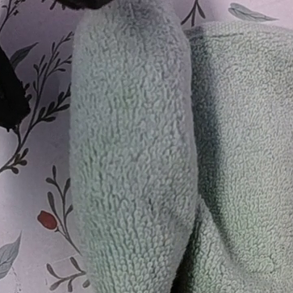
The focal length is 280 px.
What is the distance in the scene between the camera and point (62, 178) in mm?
120

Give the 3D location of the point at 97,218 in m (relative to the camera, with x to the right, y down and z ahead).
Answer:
(-0.013, 0.020, 0.074)

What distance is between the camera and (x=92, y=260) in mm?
73

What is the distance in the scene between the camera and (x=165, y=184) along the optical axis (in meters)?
0.076

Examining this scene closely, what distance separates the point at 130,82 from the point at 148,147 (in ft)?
0.066

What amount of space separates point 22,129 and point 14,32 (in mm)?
67

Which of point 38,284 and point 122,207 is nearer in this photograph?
point 122,207

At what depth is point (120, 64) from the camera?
0.082 m

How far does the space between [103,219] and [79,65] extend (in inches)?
1.98

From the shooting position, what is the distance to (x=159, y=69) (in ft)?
0.267

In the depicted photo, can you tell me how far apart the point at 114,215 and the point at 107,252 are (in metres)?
0.010

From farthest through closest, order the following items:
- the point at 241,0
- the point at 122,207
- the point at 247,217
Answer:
the point at 241,0 → the point at 247,217 → the point at 122,207

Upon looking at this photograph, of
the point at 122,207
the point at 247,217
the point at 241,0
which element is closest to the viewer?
the point at 122,207

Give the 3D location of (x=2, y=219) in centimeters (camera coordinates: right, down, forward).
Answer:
(-7.1, 3.6, 11.9)

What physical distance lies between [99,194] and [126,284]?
26 mm

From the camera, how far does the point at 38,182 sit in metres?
0.121

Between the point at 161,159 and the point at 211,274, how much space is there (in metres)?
0.046

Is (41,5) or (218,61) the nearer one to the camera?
(218,61)

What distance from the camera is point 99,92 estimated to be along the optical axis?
8.1 cm

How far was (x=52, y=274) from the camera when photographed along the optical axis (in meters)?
0.110

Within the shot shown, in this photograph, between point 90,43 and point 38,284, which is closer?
point 90,43

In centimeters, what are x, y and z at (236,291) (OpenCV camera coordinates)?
(3.3, 5.1, 8.5)

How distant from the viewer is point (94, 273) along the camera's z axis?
0.072 m
